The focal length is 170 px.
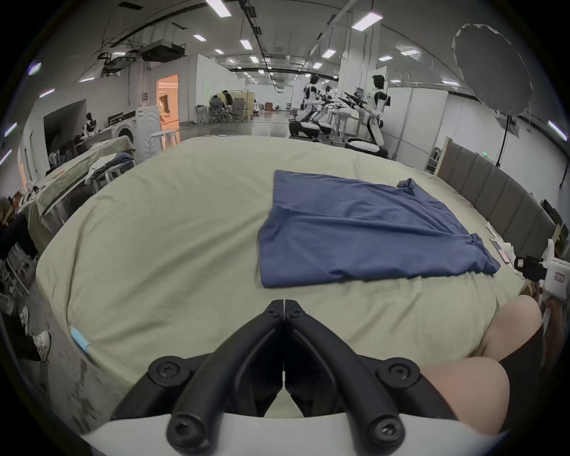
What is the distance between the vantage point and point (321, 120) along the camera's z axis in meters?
4.640

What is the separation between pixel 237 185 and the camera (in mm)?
393

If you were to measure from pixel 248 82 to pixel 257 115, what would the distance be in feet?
5.471

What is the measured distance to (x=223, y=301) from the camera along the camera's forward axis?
6.79 inches

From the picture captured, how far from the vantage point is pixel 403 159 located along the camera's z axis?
2.740 metres

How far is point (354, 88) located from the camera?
13.623ft

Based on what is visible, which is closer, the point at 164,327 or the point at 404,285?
the point at 164,327

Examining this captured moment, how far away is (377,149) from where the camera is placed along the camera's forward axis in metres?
2.253

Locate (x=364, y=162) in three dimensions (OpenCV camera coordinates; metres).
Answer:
(0.397, -0.330, 0.743)

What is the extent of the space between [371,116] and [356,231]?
2778 millimetres

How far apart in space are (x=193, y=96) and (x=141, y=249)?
768.7cm

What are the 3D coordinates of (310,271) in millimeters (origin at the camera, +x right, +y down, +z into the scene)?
(34, 56, 218)

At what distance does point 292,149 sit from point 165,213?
0.628m

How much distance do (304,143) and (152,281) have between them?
960 mm

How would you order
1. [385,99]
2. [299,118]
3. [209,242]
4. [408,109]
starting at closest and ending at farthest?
[209,242], [385,99], [408,109], [299,118]

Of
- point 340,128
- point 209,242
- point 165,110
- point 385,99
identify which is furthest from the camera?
point 165,110

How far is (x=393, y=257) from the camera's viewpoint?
0.813ft

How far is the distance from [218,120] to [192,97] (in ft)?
5.133

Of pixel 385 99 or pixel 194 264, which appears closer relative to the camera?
pixel 194 264

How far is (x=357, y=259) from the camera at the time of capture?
0.782ft

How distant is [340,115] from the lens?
127.84 inches

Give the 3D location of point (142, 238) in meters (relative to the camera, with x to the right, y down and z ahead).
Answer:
(-0.246, 0.017, 0.223)

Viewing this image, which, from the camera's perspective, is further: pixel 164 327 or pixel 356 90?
pixel 356 90
